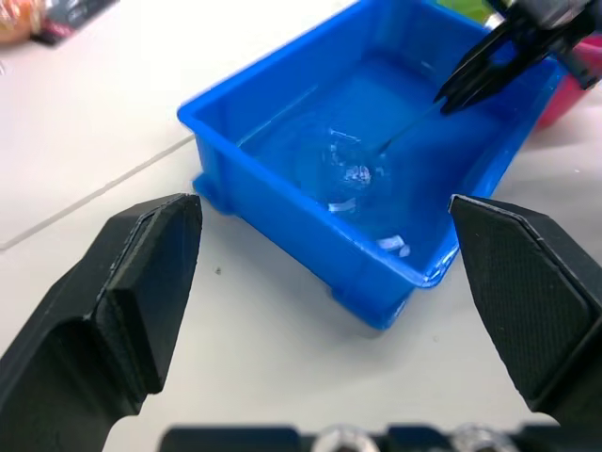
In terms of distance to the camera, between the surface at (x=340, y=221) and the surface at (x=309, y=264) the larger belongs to the surface at (x=309, y=264).
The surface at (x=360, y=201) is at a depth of 29.2 cm.
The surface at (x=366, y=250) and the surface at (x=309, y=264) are 6.9 cm apart.
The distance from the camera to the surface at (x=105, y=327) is 5.6 cm.
